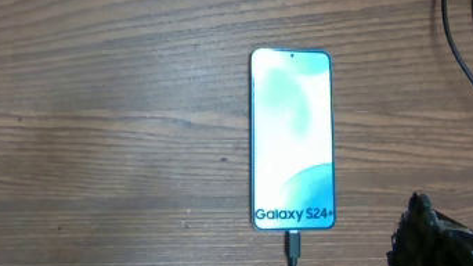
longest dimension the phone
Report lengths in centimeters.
15.8
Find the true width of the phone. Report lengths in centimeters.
7.5
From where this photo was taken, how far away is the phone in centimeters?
40.9
